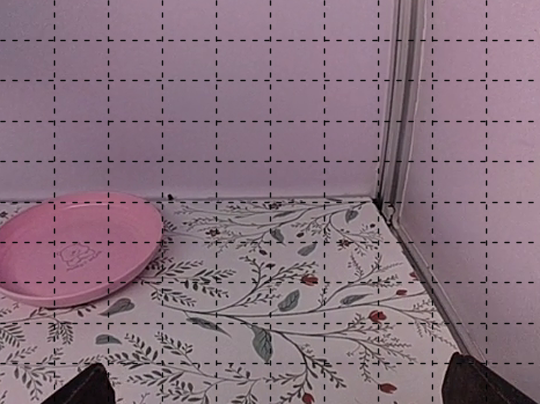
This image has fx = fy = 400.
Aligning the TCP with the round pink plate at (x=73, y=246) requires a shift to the left.
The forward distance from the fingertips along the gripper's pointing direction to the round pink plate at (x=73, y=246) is 25.4 centimeters.
